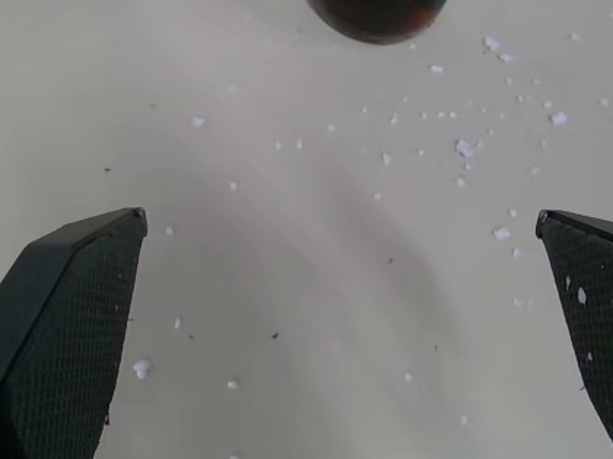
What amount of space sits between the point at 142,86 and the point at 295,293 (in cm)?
9.0

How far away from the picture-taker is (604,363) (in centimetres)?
8.6

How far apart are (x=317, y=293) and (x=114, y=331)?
0.296 ft

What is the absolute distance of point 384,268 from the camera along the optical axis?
0.588 ft

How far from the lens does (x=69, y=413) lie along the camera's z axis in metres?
0.071

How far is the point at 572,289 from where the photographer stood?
95 millimetres

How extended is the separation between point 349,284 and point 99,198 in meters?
0.080

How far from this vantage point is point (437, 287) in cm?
17.9

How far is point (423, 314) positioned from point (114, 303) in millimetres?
108

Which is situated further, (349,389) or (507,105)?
(507,105)

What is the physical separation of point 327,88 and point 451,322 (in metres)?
0.093

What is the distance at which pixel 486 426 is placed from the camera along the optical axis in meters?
0.162

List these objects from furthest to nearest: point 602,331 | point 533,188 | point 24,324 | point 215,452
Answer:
point 533,188 > point 215,452 > point 602,331 > point 24,324

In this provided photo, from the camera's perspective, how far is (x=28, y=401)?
2.45 inches

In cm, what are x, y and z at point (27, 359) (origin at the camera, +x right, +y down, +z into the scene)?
(-3.0, 1.4, 6.2)

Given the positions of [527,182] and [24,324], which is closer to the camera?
[24,324]

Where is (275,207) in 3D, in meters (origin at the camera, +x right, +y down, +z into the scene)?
(-0.010, -0.007, 0.182)

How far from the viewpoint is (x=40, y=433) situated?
64 mm

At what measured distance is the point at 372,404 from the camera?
0.161 metres

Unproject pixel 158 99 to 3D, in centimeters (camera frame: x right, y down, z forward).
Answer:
(-5.1, -4.5, 19.3)

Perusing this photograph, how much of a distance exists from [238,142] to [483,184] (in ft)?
0.279

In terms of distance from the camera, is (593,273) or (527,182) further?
(527,182)

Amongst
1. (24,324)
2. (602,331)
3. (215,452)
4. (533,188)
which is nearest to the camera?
(24,324)
